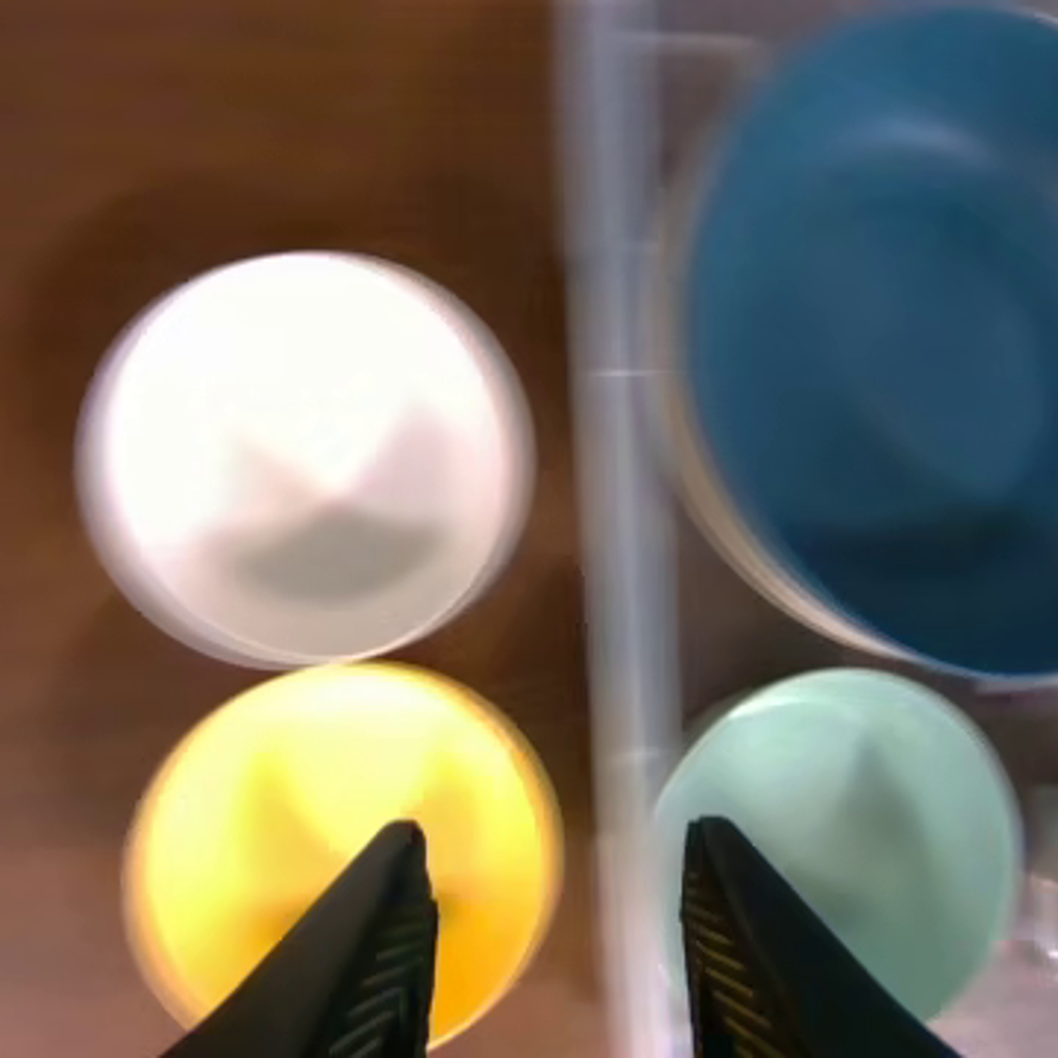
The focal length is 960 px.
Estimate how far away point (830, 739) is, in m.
0.342
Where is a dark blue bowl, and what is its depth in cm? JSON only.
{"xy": [980, 380], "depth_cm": 33.1}
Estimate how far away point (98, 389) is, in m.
0.312
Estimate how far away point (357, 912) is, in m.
0.072
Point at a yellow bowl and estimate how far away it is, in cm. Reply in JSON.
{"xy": [351, 747], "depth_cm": 32.0}
